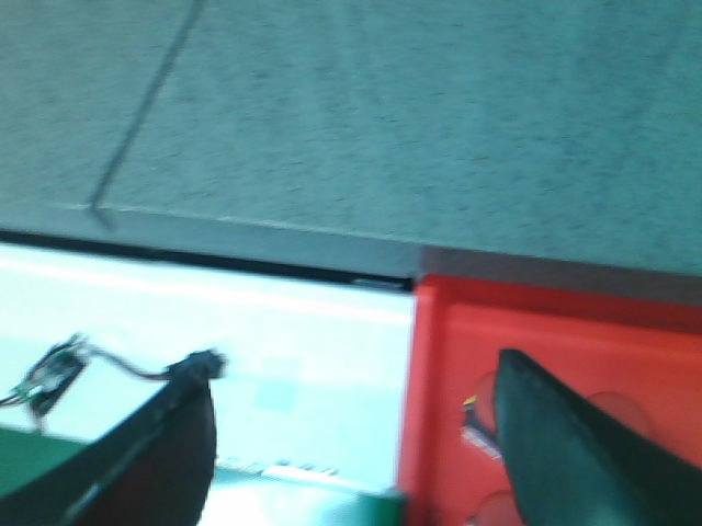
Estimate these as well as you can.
From the camera's point of view, which is nearer: the surface at column 148, row 58 or the surface at column 508, row 495?
[A] the surface at column 508, row 495
[B] the surface at column 148, row 58
-> [A] the surface at column 508, row 495
If I drew a straight line from the surface at column 508, row 495 to the surface at column 302, row 364, how long would it be?
[A] 7.0in
[B] 11.3in
-> [A] 7.0in
How far into the scene is the surface at column 251, row 400, counting from the camera?
[A] 15.8in
[B] 32.3in
[C] 7.8in
[D] 65.7in
-> [A] 15.8in
Estimate the real-world distance between the surface at column 375, row 470 and the surface at column 251, row 400.
[A] 4.1in
[B] 7.2in
-> [A] 4.1in
Tell me which of the surface at column 375, row 470 and the surface at column 233, row 92 sits nearer to the lens.
[A] the surface at column 233, row 92
[B] the surface at column 375, row 470
-> [B] the surface at column 375, row 470
Compute the depth of the surface at column 302, row 364 in camera coordinates.
[A] 28.7in
[B] 16.3in
-> [B] 16.3in
In this image, is the surface at column 192, row 281 over 30in away from the camera?
[A] Yes
[B] No
-> [B] No
